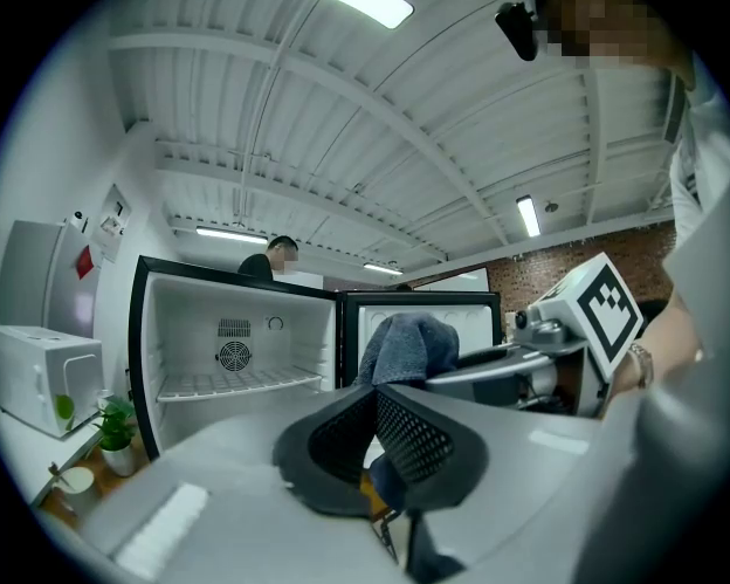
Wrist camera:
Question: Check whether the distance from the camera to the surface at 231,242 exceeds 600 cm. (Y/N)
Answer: N

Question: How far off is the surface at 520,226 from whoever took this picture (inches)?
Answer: Looks like 99.4 in.

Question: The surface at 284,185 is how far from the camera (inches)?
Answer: Roughly 81.7 in from the viewpoint.

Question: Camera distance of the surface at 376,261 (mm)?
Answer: Around 4352 mm.

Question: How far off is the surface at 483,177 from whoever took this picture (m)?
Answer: About 1.747 m from the camera.

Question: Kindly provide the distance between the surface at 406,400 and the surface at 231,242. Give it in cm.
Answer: approx 428.3 cm

